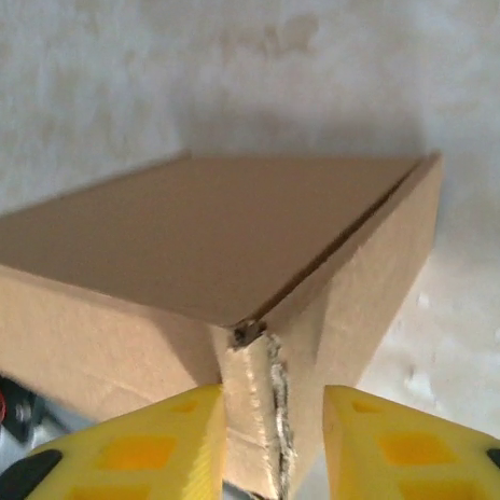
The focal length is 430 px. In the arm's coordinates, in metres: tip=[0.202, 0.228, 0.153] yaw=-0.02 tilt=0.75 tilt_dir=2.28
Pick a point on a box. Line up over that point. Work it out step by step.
Box: pixel (258, 276)
Spot straight below the gripper: (276, 406)
Offset right in the picture ≈ -0.005 m
Offset up in the picture ≈ 0.028 m
Picture right, in the arm's axes = (cos(yaw), sin(yaw)) = (cos(-0.02), sin(-0.02)) = (1.000, -0.020)
Picture up, in the arm's axes = (-sin(yaw), cos(yaw)) = (0.020, 1.000)
Move = offset right × picture right + offset up × picture up = -0.005 × (1.000, -0.020) + 0.028 × (0.020, 1.000) = (-0.004, 0.028) m
New position = tip + move = (0.202, 0.228) + (-0.004, 0.028) = (0.198, 0.256) m
Length of the move = √((-0.004)² + 0.028²) = 0.028 m
Lined up already (within 0.02 m)? 0.028 ≥ 0.02, so no
